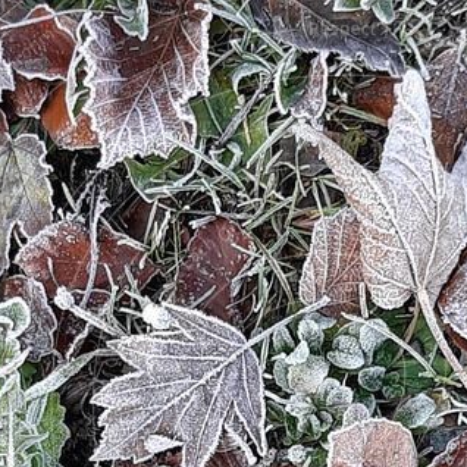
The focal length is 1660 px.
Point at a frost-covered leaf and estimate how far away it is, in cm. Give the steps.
Location: (411, 200)
Opposite edges: (400, 306), (420, 77)
Size in pixels = sqrt((420 - 400)^2 + (306 - 77)^2) = 230 px
Real size: about 10.1 cm
Depth = focal length * real size / size in pixels = 1660 * 10.1 / 230 = 72.9 cm
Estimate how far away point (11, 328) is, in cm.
73.0
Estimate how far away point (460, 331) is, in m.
0.741
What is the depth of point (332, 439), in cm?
72.5
